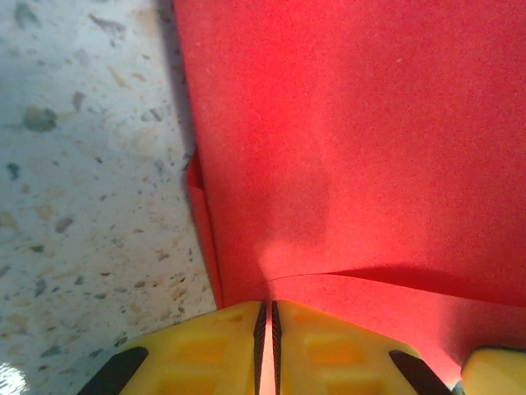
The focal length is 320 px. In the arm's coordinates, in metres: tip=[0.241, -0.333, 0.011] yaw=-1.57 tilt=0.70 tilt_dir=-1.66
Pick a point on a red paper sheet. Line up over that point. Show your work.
Red paper sheet: pixel (360, 129)
Going straight down, the gripper lands at: (267, 314)
Offset right in the image: about 0.018 m
Offset up in the image: about 0.055 m
Image right, in the arm's axes = (cos(yaw), sin(yaw)) = (cos(-1.57), sin(-1.57)) = (0.001, -1.000)
Image up, in the arm's axes = (-sin(yaw), cos(yaw)) = (1.000, 0.001)
Move = offset right * image right + offset up * image up = 0.018 * (0.001, -1.000) + 0.055 * (1.000, 0.001) = (0.055, -0.018) m
Target = tip + move = (0.241, -0.333) + (0.055, -0.018) = (0.296, -0.351) m
Length of the move = sqrt(0.055^2 + (-0.018)^2) = 0.058 m
Lined up to begin with (within 0.02 m)? 0.058 >= 0.02, so no
